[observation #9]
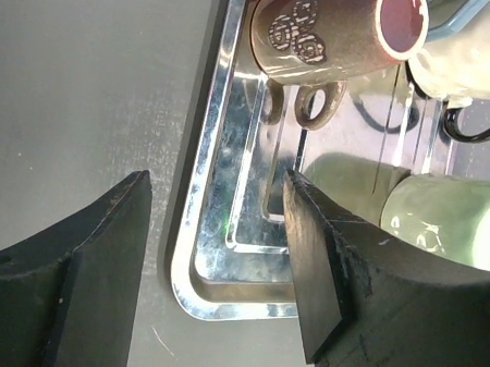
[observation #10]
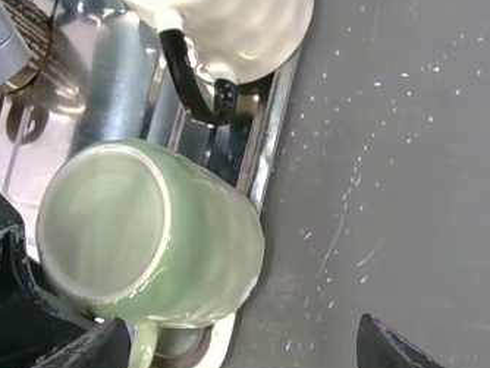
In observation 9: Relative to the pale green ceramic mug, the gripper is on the left.
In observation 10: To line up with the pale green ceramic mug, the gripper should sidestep left.
